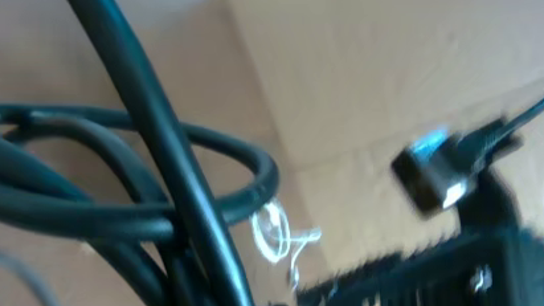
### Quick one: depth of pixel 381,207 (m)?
0.867

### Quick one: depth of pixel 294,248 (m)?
0.759

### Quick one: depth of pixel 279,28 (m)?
0.888

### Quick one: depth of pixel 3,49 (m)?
0.322

